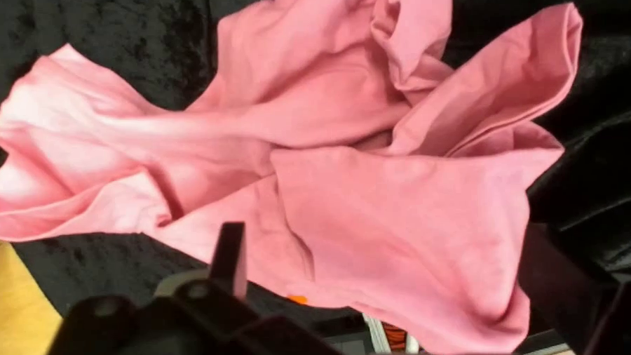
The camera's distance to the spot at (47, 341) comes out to 35 centimetres.
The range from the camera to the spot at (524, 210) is 25 centimetres.
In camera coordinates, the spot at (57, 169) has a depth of 27 centimetres.
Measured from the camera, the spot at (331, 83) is 26 centimetres away.
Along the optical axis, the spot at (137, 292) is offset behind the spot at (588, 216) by 5 centimetres.
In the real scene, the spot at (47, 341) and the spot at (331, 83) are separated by 27 centimetres, point to point.
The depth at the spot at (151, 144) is 26 centimetres.
